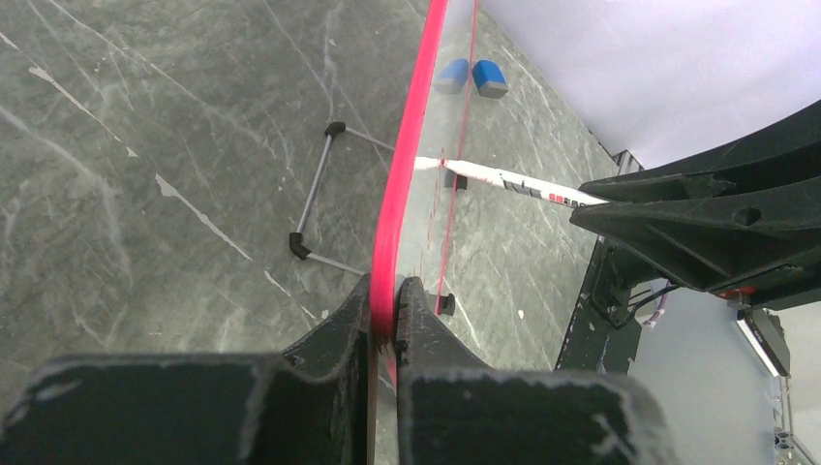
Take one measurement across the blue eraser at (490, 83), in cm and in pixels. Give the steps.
Real size: about 5.8 cm
Opposite edges: (482, 60), (496, 98)
Size in pixels = sqrt((496 - 482)^2 + (98 - 60)^2) = 40 px
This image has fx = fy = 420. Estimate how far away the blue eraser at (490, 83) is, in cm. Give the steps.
Depth = focal length * real size / size in pixels = 420 * 5.8 / 40 = 60.9 cm
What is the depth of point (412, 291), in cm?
12.3
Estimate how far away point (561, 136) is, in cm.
69.0
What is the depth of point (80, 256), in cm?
28.1
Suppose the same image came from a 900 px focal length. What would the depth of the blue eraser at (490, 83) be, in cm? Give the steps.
Depth = focal length * real size / size in pixels = 900 * 5.8 / 40 = 130.5 cm
